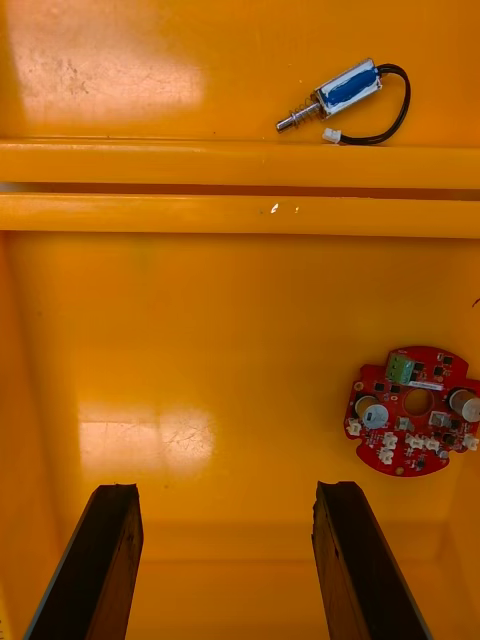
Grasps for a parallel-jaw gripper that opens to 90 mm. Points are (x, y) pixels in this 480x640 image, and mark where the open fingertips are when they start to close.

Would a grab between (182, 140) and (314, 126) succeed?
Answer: No

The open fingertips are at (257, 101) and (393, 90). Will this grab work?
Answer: Yes

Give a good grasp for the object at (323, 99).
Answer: [[309, 66], [337, 137]]

